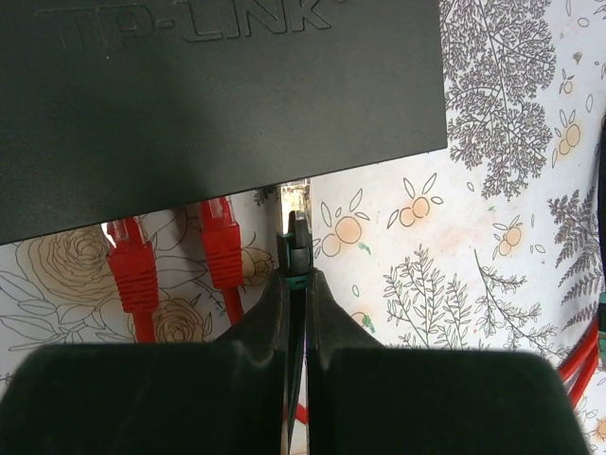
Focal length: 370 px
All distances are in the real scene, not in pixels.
How much distance lies between the point at [426, 263] and the point at [436, 137], point to point?
Answer: 6.5 centimetres
What's the camera's distance to the point at [532, 141]?
Answer: 18.2 centimetres
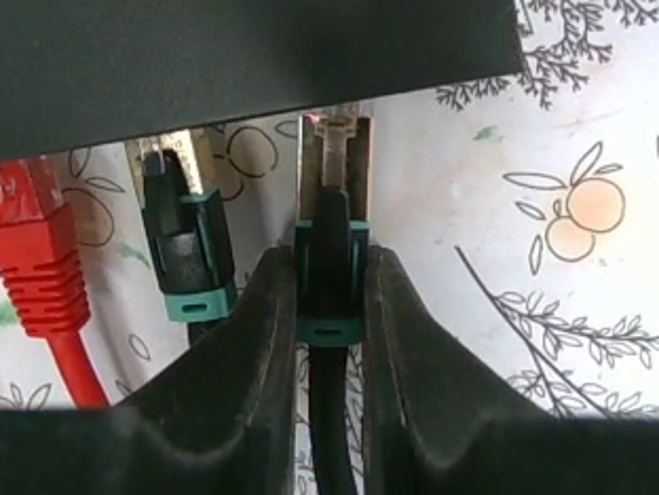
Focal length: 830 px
How much distance lies between the point at [117, 189] and the point at [319, 328], point to point?
Answer: 4.9 centimetres
What's the camera's distance to the point at [117, 189]?
Answer: 15.6 centimetres
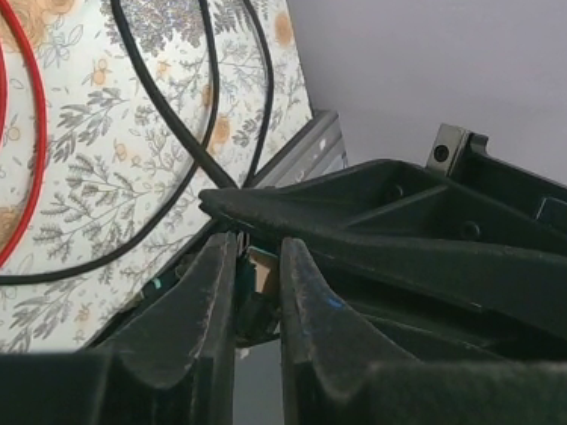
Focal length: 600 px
How much distance lies between the point at [171, 304] and the point at [215, 207], point to point?
Answer: 6.1 centimetres
What's the camera's distance to the point at [171, 304]?
Answer: 9.7 centimetres
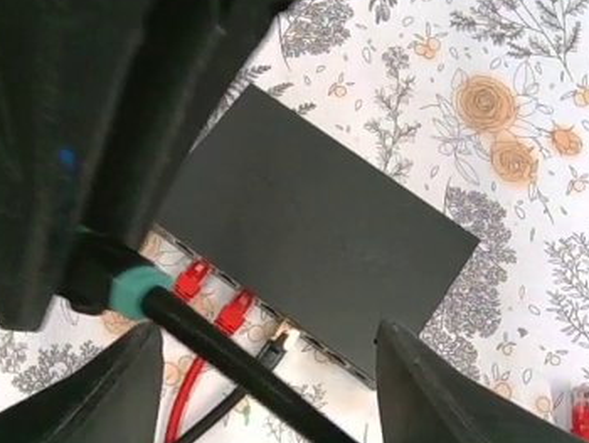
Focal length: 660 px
How much distance lies between the point at [537, 125] and the point at [468, 295], point to point?
Answer: 12.3 centimetres
What's the camera's distance to the point at [554, 21]?
Answer: 45.1 centimetres
